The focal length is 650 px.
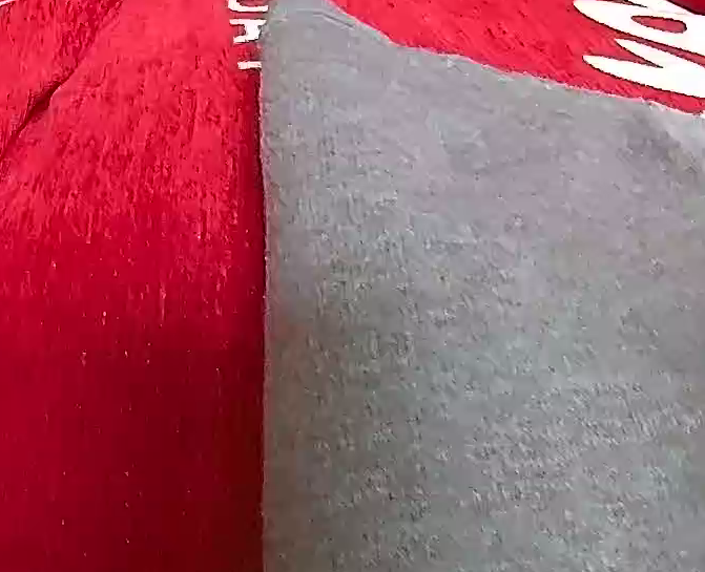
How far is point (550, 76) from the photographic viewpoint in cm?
29.6

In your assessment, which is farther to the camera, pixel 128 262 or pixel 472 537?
pixel 128 262

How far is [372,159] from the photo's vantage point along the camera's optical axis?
163 millimetres

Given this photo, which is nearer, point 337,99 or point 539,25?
point 337,99

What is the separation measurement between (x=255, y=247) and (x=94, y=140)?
0.323 ft

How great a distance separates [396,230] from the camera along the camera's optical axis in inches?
5.73

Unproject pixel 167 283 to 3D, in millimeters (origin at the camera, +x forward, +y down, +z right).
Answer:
(194, -2, -56)

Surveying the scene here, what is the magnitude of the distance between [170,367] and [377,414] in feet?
0.258

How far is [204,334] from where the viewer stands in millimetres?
183

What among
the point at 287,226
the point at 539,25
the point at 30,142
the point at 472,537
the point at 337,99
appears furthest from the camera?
the point at 539,25

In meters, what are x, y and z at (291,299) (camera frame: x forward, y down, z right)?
(0.138, 0.003, -0.013)

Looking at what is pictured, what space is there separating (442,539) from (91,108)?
0.240 metres

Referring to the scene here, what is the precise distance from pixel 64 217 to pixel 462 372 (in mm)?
159

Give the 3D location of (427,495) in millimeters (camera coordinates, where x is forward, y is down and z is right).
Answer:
(111, 37, 13)

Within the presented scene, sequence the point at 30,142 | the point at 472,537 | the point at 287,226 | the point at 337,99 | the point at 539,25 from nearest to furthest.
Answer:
the point at 472,537, the point at 287,226, the point at 337,99, the point at 30,142, the point at 539,25

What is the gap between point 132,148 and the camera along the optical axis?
239 mm

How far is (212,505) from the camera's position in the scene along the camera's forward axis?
0.501ft

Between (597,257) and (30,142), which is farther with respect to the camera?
(30,142)

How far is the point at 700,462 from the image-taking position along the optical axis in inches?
4.75

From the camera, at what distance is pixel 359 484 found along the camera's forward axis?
0.113m

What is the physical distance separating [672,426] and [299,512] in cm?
8.0

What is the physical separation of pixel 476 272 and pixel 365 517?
2.35 inches

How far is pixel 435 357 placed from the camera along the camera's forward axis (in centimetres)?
12.6
